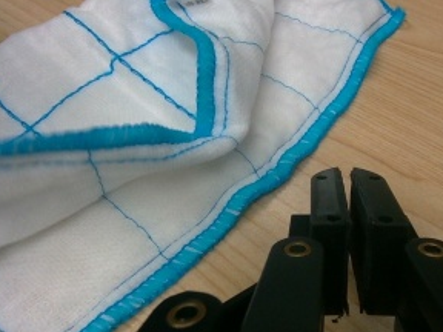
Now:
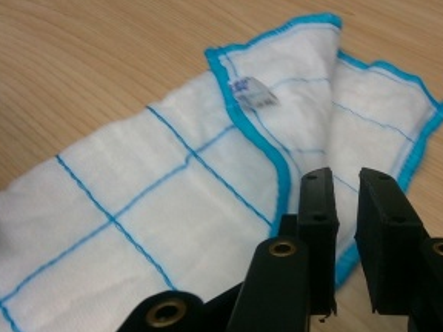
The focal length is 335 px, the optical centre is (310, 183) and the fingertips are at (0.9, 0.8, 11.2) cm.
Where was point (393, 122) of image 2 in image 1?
[342, 26]
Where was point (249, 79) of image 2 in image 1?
out of view
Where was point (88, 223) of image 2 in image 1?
[1, 131]
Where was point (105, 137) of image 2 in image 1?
[15, 44]
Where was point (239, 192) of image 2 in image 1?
[169, 95]
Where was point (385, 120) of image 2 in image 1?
[334, 25]
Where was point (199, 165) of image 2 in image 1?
[124, 68]
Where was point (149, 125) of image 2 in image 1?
[67, 29]
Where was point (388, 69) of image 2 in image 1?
out of view
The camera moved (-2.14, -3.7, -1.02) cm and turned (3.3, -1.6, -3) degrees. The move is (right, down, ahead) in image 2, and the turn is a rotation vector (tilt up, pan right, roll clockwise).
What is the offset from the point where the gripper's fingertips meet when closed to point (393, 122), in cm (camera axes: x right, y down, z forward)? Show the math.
In image 1: (342, 26)
Lens distortion: small
Without the rotation = (342, 26) rotated by (-3.3, 1.6, 3) degrees = (358, 51)
Disparity in y = 51 - 122 = -71 px
Pixels from centre = 51 - 183 = -132 px
Depth = (focal length · move down - pixels from centre · move ahead) / disparity = (335 · (-3.7) - (-132) · (-1.02)) / (-71) = (-1239.5 - 134.64) / (-71) = -1374.14 / (-71) = 19.4 cm
Right of the camera = (x - centre x) · depth / focal length = (393 - 310) · 19.4 / 335 = 4.8 cm
Down from the camera = (y - centre y) · depth / focal length = (122 - 183) · 19.4 / 335 = -3.5 cm
From the fingertips = (right, down, depth) - fingertips = (4.8, -3.5, 19.4) - (0.9, 0.8, 11.2) = (3.9, -4.3, 8.2) cm
Between the fingers? no
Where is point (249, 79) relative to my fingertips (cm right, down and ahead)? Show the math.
In image 1: out of view, so can't triangulate
Depth by eye ≈ 17.5 cm
Right of the camera = (x - centre x) · depth / focal length = (249 - 310) · 17.5 / 335 = -3.2 cm
Down from the camera = (y - centre y) · depth / focal length = (79 - 183) · 17.5 / 335 = -5.4 cm
From the fingertips = (right, down, depth) - fingertips = (-3.2, -5.4, 17.5) - (0.9, 0.8, 11.2) = (-4.1, -6.2, 6.3) cm
Between the fingers? no
